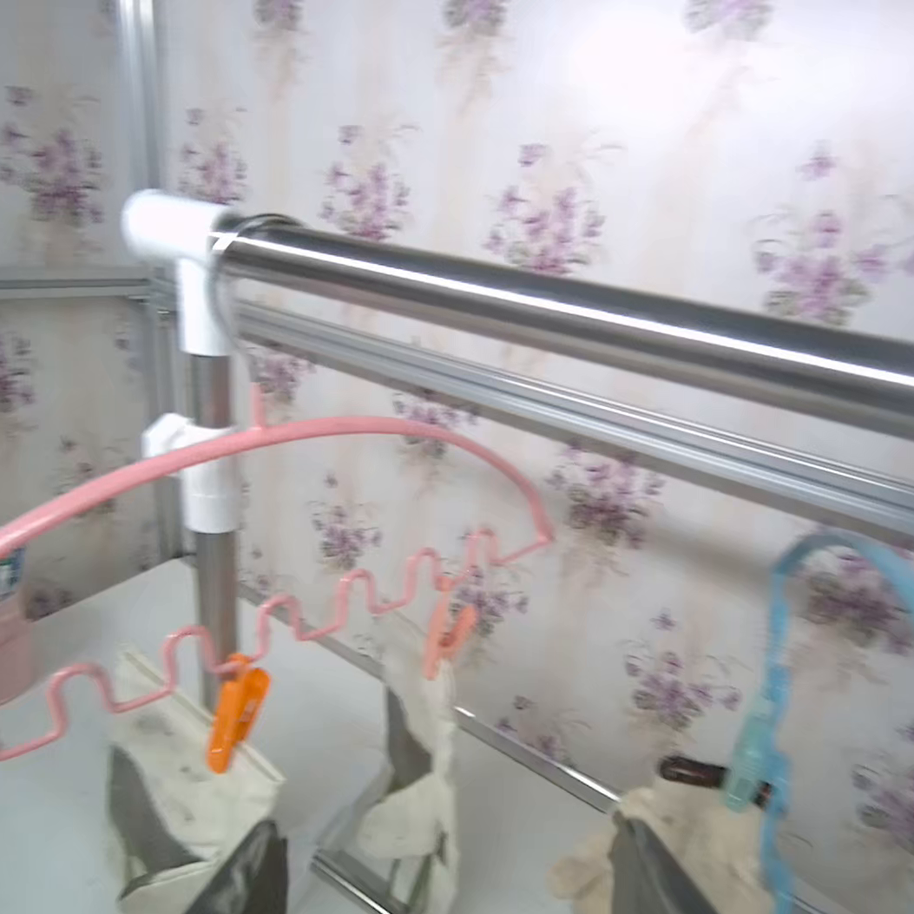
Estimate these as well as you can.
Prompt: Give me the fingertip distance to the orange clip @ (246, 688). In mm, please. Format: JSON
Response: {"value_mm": 258}

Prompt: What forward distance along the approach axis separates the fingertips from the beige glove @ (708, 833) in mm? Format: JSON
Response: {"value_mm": 170}

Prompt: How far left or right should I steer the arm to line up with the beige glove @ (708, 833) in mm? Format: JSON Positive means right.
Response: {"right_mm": 157}

